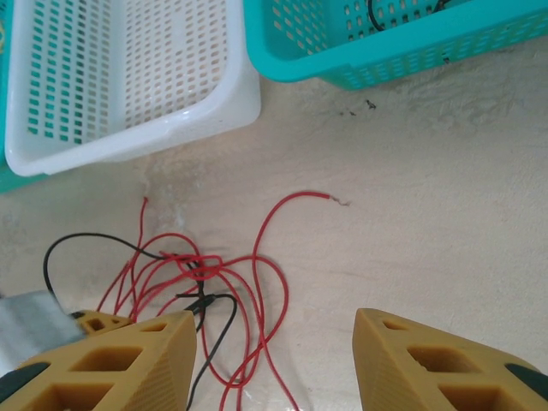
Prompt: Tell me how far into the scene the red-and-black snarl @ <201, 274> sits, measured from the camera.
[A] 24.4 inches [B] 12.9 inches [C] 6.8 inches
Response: [B]

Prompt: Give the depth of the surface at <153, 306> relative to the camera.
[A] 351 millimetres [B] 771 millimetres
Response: [A]

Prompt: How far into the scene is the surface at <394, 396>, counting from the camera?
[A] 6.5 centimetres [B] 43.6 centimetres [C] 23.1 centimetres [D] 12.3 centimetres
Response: [A]

